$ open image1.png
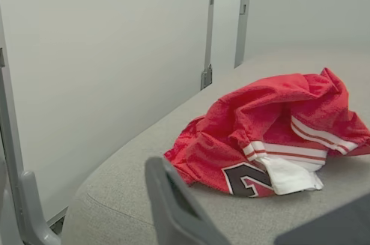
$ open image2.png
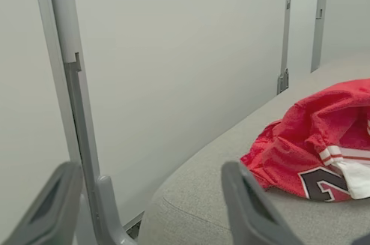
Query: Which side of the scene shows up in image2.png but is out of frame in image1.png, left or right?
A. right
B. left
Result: B
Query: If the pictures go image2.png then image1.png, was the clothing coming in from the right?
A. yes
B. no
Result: A
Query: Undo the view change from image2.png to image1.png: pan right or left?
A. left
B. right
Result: A
